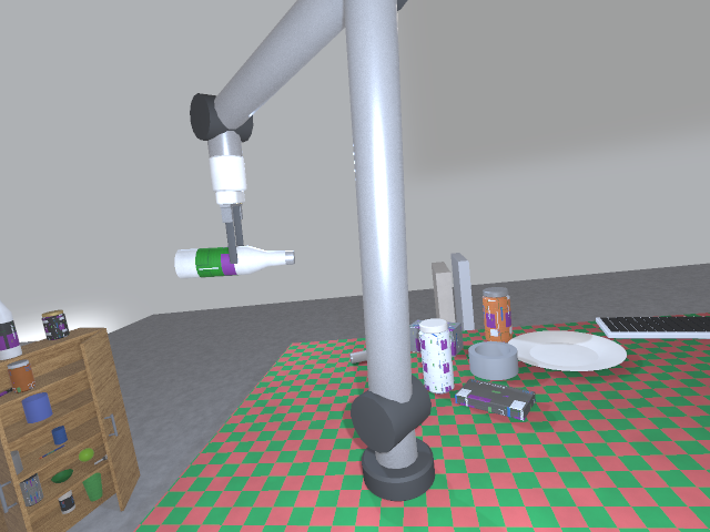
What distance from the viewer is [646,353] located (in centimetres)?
83.3

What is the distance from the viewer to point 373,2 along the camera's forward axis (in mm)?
403

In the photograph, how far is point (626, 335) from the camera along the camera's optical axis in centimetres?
91.9

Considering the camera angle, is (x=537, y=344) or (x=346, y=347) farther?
(x=346, y=347)

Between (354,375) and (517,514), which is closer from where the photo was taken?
(517,514)

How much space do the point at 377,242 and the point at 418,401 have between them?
0.238m

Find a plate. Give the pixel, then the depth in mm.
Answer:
[568,350], 885 mm

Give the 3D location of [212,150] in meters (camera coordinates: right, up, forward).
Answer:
(-0.269, 0.219, 0.697)

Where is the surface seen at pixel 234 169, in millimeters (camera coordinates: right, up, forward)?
(-230, 185, 705)

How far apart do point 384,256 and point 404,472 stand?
0.987ft

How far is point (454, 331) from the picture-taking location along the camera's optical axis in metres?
0.940

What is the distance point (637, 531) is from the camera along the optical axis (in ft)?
1.368

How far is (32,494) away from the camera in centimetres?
159.2

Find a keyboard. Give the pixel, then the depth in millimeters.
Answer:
(656, 327), 922 millimeters

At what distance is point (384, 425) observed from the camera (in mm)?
487

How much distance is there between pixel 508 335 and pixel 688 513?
558mm

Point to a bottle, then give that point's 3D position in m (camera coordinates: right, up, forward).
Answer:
[221,262], at (-0.266, 0.008, 0.733)

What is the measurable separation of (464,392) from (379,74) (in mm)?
586

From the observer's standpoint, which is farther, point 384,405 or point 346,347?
point 346,347

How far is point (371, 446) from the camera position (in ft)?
1.687
